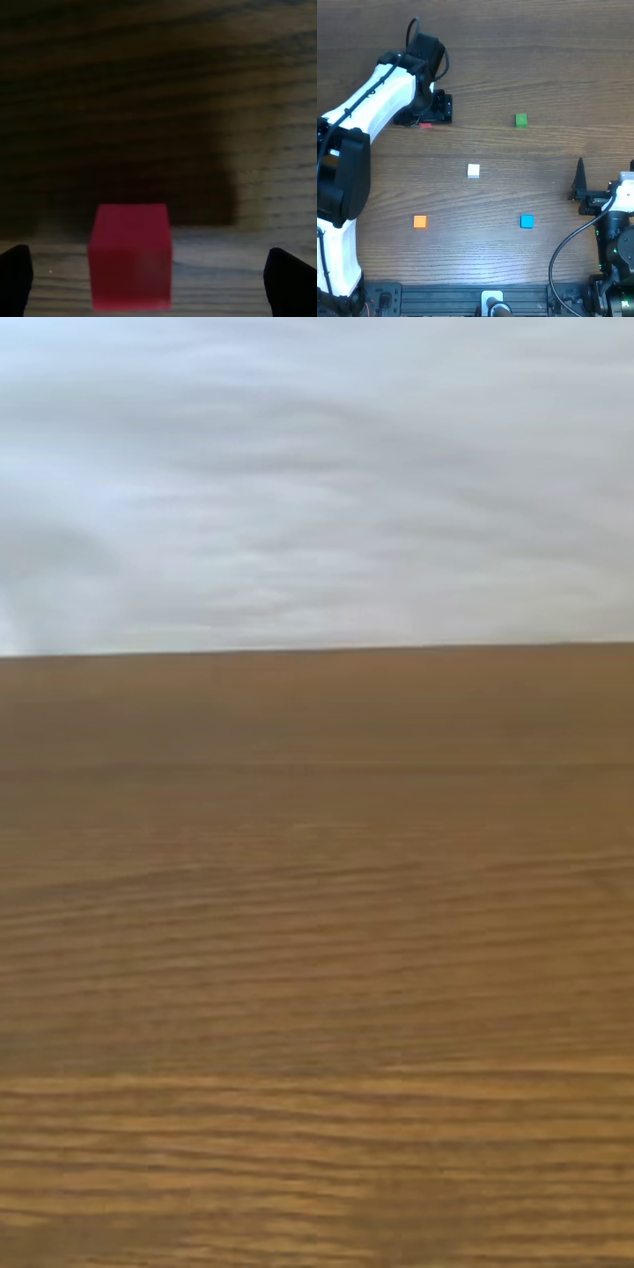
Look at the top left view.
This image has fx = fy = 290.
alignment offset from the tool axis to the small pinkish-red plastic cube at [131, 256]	0.1in to the left; 0.6in up
